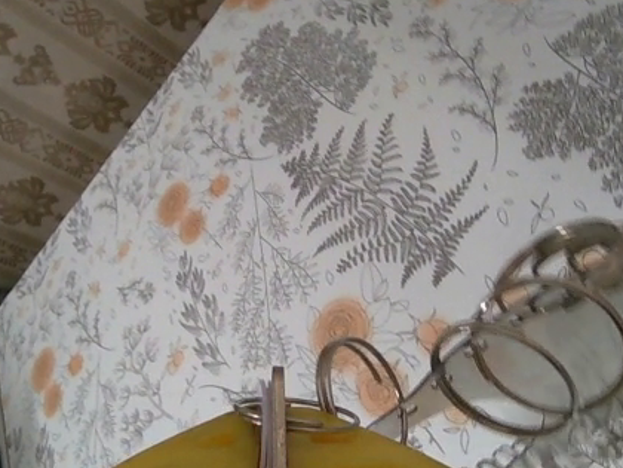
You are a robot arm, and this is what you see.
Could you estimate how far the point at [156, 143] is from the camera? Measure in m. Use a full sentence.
The point at [156, 143] has a depth from the camera of 0.536 metres.

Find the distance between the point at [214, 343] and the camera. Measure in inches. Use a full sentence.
Along the camera's viewing axis, the point at [214, 343] is 15.5 inches out.

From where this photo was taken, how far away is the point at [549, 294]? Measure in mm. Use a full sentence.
In this image, the depth of the point at [549, 294] is roughly 273 millimetres.

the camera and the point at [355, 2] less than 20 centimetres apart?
No

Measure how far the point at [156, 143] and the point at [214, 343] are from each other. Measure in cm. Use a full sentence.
The point at [214, 343] lies at a distance from the point at [156, 143] of about 22.8 centimetres.

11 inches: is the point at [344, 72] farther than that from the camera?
Yes

